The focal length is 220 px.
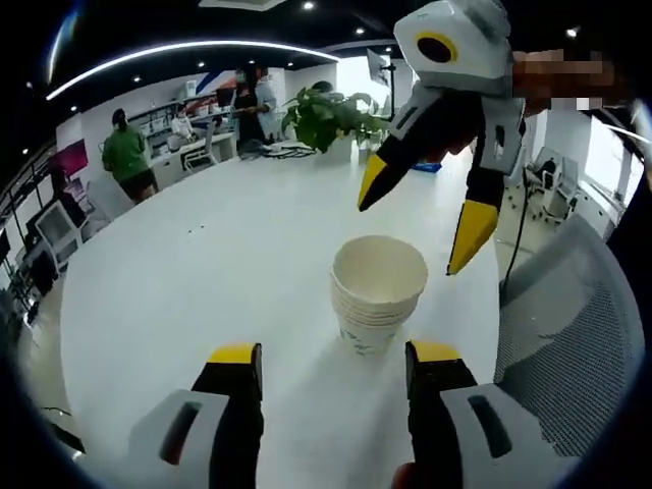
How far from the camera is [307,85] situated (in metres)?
5.079

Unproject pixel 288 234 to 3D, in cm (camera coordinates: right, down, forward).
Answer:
(-8.0, -1.8, 40.1)

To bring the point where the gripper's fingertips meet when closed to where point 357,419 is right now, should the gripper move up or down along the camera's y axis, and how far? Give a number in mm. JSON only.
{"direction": "down", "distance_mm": 115}

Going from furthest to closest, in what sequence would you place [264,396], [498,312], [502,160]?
[498,312]
[264,396]
[502,160]

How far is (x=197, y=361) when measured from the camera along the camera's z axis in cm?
19.5

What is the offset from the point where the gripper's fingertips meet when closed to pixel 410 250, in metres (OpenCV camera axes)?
(0.068, -0.046, 0.046)

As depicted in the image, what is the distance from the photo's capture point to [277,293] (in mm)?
286

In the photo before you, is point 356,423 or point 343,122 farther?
point 343,122

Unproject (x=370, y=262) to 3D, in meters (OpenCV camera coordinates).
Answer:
(0.034, 0.016, 0.187)

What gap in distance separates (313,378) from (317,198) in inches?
16.64

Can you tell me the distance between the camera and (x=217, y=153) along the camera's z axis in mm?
2564

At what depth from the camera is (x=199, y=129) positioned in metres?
3.424

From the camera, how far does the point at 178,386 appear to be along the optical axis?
16.2cm

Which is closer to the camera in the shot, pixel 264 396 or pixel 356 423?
pixel 356 423

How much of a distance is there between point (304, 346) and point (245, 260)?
19.0 centimetres

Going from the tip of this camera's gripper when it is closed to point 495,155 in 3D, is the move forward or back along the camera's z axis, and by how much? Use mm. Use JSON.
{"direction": "back", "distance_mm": 30}

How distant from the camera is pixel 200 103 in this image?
3.634 meters

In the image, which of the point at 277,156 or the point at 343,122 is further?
the point at 277,156

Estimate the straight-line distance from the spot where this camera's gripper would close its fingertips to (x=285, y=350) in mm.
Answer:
126

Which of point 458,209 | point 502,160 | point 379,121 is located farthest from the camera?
point 379,121

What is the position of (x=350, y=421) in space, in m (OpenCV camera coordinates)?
(0.018, 0.167, 0.152)

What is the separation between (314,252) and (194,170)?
2.547 m

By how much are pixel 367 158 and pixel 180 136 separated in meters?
3.926

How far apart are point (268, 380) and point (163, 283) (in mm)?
268

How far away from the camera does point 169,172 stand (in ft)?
6.590

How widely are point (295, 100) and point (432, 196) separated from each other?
628mm

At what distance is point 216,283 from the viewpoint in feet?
0.985
